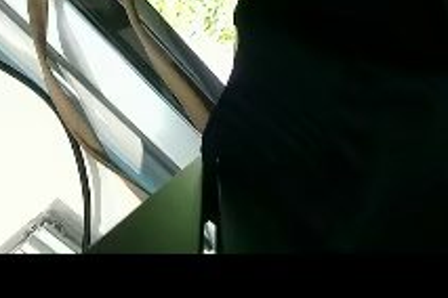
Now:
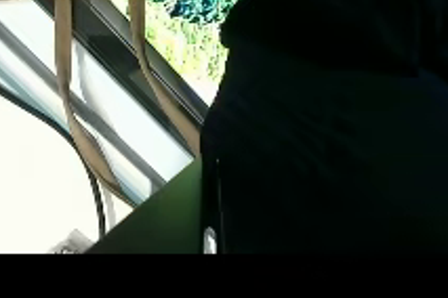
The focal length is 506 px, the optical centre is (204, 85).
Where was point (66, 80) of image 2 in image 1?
[42, 31]
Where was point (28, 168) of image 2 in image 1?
[1, 131]
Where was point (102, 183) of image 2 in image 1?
[85, 150]
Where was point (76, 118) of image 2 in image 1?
[54, 75]
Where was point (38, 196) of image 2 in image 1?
[14, 162]
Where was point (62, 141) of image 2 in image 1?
[37, 101]
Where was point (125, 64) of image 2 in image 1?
[110, 14]
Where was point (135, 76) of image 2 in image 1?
[123, 30]
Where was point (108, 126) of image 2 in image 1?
[92, 86]
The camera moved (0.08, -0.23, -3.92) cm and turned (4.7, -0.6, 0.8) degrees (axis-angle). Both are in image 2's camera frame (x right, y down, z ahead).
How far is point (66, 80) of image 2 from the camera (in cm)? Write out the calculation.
Match in image 1: (42, 31)
Lens distortion: small
With the camera's turn undone = (42, 31) rotated by (-4.7, 0.6, -0.8) degrees = (48, 75)
Disparity in x = 48 - 66 = -18 px
Pixels from centre = 48 - 204 = -156 px
Depth = (focal length * move right - pixels from centre * move ahead) / disparity = (506 * 0.08 - (-156) * (-3.92)) / (-18) = (40.48 - 611.52) / (-18) = -571.04 / (-18) = 31.7 cm
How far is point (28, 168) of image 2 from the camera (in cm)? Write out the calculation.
Match in image 1: (1, 131)
Lens distortion: small
With the camera's turn undone = (1, 131) rotated by (-4.7, 0.6, -0.8) degrees = (6, 176)
Disparity in x = 6 - 28 = -22 px
Pixels from centre = 6 - 204 = -198 px
Depth = (focal length * move right - pixels from centre * move ahead) / disparity = (506 * 0.08 - (-198) * (-3.92)) / (-22) = (40.48 - 776.16) / (-22) = -735.68 / (-22) = 33.4 cm
